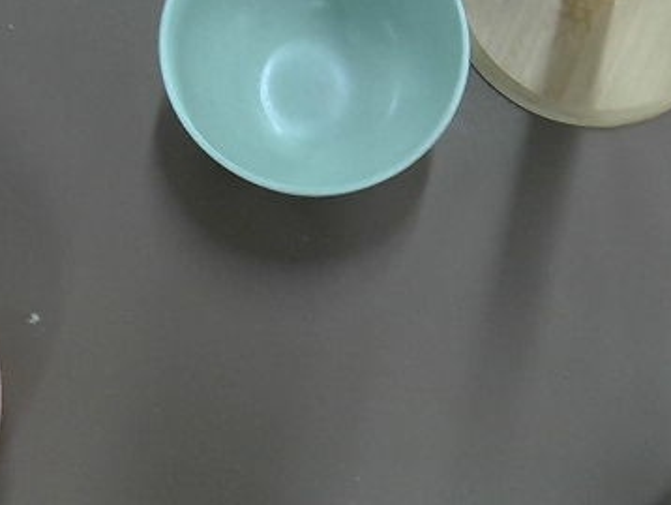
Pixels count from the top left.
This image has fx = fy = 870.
What's the distance from my viewpoint to pixel [313, 113]?

40.4 centimeters

For this image, determine the depth of pixel [529, 153].

42.0 centimeters

Looking at this photo, what's the depth of pixel [336, 308]?

40.9 centimeters

Range to pixel [666, 397]?

40.0 centimeters

